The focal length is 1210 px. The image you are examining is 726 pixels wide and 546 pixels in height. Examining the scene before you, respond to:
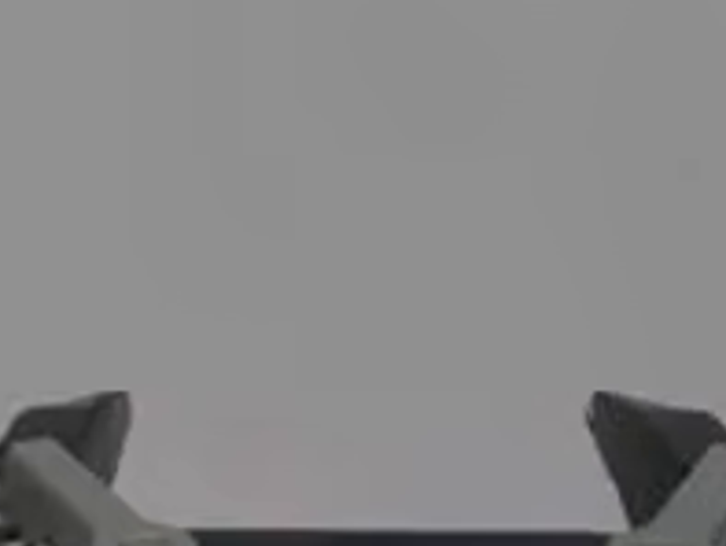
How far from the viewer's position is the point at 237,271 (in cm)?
47.7

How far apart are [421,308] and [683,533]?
0.854 ft

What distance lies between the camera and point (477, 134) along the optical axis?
402 mm

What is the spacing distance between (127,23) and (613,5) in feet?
0.753

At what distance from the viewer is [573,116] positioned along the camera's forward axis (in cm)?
38.0

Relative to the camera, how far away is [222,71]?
18.67 inches

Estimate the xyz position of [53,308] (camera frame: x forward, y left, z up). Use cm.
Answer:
(55.3, 14.2, -1.5)

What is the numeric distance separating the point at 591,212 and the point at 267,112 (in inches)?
5.61

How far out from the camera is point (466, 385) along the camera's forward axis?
413mm

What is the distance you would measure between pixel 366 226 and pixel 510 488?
102 millimetres

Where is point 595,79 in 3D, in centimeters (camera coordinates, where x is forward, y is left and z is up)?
(37.5, -7.2, 6.1)

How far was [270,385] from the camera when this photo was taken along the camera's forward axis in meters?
0.469

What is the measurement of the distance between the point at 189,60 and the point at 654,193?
20.9 cm

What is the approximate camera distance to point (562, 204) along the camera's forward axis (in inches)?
15.12

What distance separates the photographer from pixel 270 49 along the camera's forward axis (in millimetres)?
458

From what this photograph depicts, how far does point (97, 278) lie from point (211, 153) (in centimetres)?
9.1

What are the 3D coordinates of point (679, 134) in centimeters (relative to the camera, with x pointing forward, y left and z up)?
(35.9, -9.3, 4.1)

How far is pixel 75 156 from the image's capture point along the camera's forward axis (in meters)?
0.537
